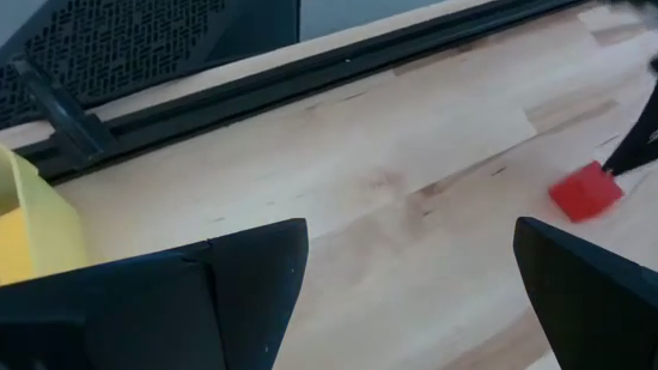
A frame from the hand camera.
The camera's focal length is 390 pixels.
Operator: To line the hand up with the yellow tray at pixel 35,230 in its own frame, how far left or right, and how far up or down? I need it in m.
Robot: 0.160 m left / 0.027 m down
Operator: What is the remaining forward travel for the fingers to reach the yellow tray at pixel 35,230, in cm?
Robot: 5.2 cm
